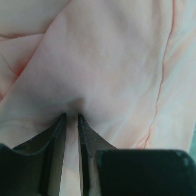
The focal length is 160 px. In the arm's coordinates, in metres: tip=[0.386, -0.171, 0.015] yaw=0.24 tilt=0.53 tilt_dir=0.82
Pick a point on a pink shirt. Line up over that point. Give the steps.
Pink shirt: at (111, 61)
Where the gripper would land: (71, 118)
Gap right in the image: about 0.038 m
Gap up in the image: about 0.049 m
Image right, in the arm's axes = (cos(yaw), sin(yaw)) = (cos(0.24), sin(0.24)) = (0.971, 0.238)
Image up, in the arm's axes = (-sin(yaw), cos(yaw)) = (-0.238, 0.971)
Move = gap right * image right + gap up * image up = 0.038 * (0.971, 0.238) + 0.049 * (-0.238, 0.971) = (0.025, 0.057) m
Target = tip + move = (0.386, -0.171) + (0.025, 0.057) = (0.411, -0.114) m
Length of the move = sqrt(0.025^2 + 0.057^2) = 0.062 m
Already lined up (within 0.02 m)? 0.062 >= 0.02, so no
